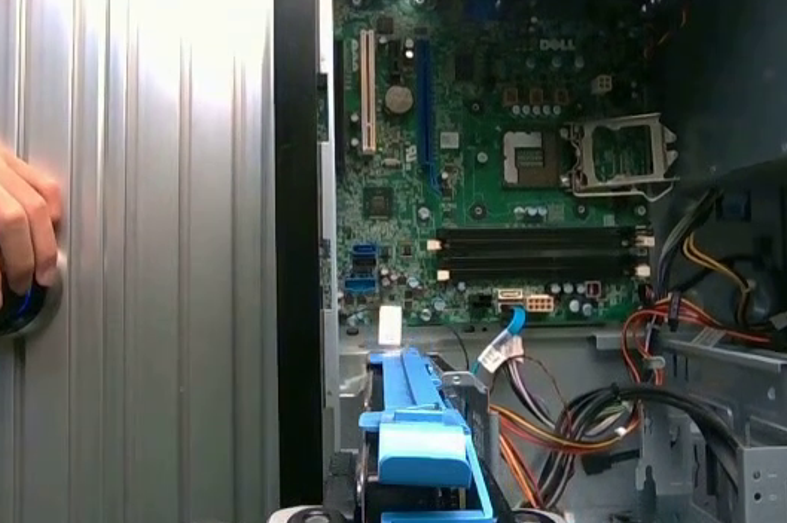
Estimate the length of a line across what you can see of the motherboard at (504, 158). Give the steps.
Physical size ≈ 21.4 cm
Edge pixels: (504, 18), (504, 315)
Size in pixels = 315 - 18 = 297 px
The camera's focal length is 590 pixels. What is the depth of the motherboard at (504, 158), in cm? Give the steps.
Depth = focal length × physical size / size in pixels = 590 × 21.4 / 297 = 42.5 cm
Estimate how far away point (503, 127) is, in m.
0.423
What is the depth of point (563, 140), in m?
0.422
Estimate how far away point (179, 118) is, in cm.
43.5
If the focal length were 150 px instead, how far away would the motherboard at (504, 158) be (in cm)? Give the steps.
Depth = focal length × physical size / size in pixels = 150 × 21.4 / 297 = 10.8 cm
